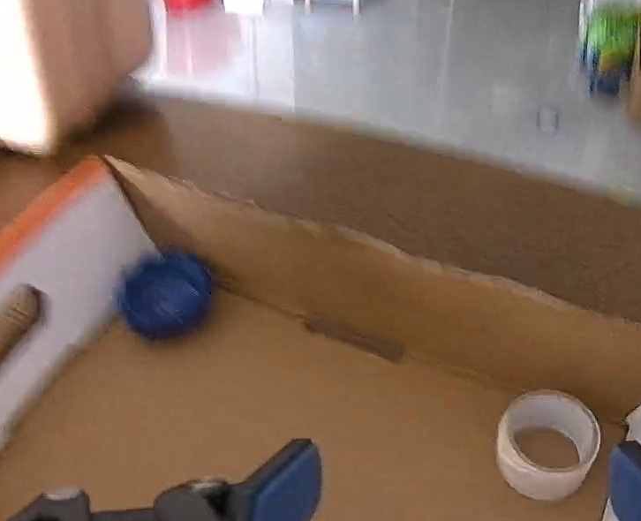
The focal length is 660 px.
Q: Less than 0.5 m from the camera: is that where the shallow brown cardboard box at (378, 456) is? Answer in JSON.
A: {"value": true}
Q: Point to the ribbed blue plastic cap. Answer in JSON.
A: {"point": [166, 292]}
